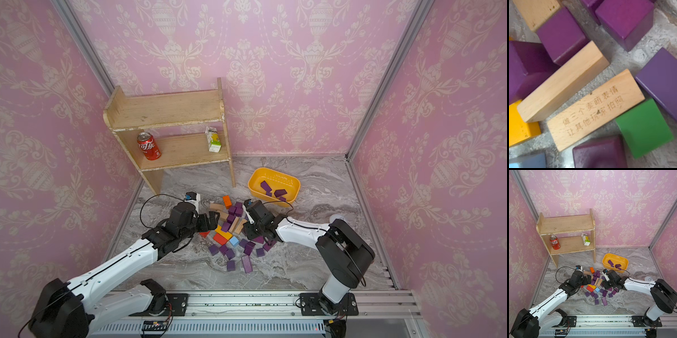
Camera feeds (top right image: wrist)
the green block at (644,127) how wide
Options: 3 cm | 5 cm
-> 3 cm
depth from camera for the green block at (644,127)
Options: 12 cm | 6 cm
-> 12 cm
